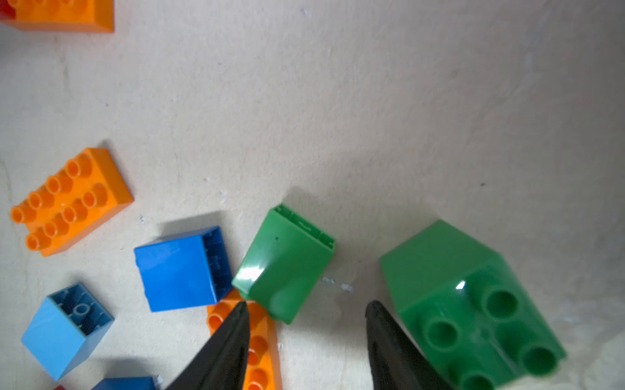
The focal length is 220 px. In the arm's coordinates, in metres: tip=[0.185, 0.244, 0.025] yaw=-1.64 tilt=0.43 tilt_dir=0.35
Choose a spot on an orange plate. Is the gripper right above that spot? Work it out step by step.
Orange plate: pixel (83, 195)
Where the gripper would land: (315, 300)
Error right in the image ≈ -0.118 m
Error up in the image ≈ 0.048 m
Image right, in the arm's axes = (cos(yaw), sin(yaw)) = (cos(-1.64), sin(-1.64)) = (-0.069, -0.998)
Image up, in the arm's axes = (-sin(yaw), cos(yaw)) = (0.998, -0.069)
Move = error right × image right + error up × image up = -0.118 × (-0.069, -0.998) + 0.048 × (0.998, -0.069) = (0.056, 0.114) m
Goal = tip + move = (0.185, 0.244) + (0.056, 0.114) = (0.241, 0.358) m
Length of the move = √(0.056² + 0.114²) = 0.127 m
Lined up (within 0.02 m)? 0.127 ≥ 0.02, so no
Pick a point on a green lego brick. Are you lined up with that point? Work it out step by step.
Green lego brick: pixel (478, 328)
Where the gripper would land: (315, 300)
Error right in the image ≈ 0.052 m
Error up in the image ≈ 0.019 m, after correcting for the viewing angle (in raw pixels, the point is below the landing spot)
Image right, in the arm's axes = (cos(yaw), sin(yaw)) = (cos(-1.64), sin(-1.64)) = (-0.069, -0.998)
Image up, in the arm's axes = (-sin(yaw), cos(yaw)) = (0.998, -0.069)
Move = error right × image right + error up × image up = 0.052 × (-0.069, -0.998) + 0.019 × (0.998, -0.069) = (0.015, -0.053) m
Goal = tip + move = (0.185, 0.244) + (0.015, -0.053) = (0.200, 0.191) m
Length of the move = √(0.015² + (-0.053)²) = 0.055 m
Lined up (within 0.02 m)? 0.055 ≥ 0.02, so no
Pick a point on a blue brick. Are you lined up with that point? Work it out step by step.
Blue brick: pixel (70, 324)
Where the gripper would land: (315, 300)
Error right in the image ≈ -0.133 m
Error up in the image ≈ -0.018 m
Image right, in the arm's axes = (cos(yaw), sin(yaw)) = (cos(-1.64), sin(-1.64)) = (-0.069, -0.998)
Image up, in the arm's axes = (-sin(yaw), cos(yaw)) = (0.998, -0.069)
Move = error right × image right + error up × image up = -0.133 × (-0.069, -0.998) + (-0.018) × (0.998, -0.069) = (-0.009, 0.134) m
Goal = tip + move = (0.185, 0.244) + (-0.009, 0.134) = (0.176, 0.378) m
Length of the move = √((-0.009)² + 0.134²) = 0.134 m
Lined up (within 0.02 m)? 0.134 ≥ 0.02, so no
